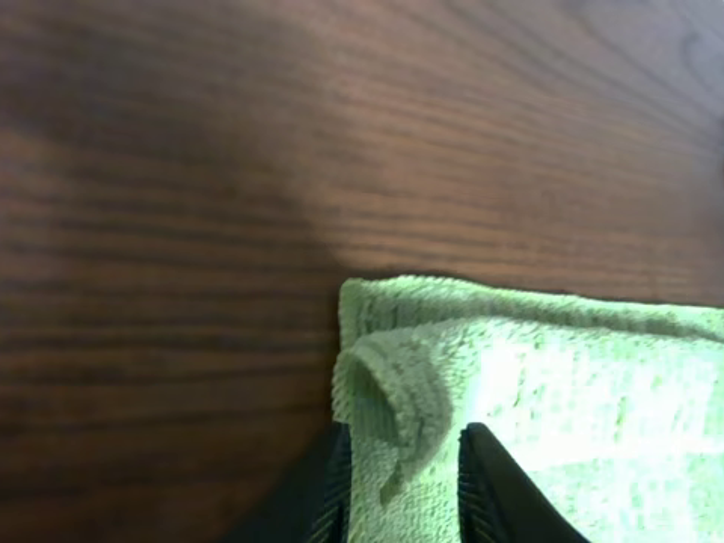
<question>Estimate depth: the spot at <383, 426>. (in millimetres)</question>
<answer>111 millimetres</answer>
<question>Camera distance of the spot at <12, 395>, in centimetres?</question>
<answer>8.9 centimetres</answer>
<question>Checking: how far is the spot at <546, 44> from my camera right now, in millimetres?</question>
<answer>214 millimetres</answer>
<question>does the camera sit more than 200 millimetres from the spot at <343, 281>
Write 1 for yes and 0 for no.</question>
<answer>0</answer>
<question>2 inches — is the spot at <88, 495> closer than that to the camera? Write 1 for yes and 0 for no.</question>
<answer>0</answer>
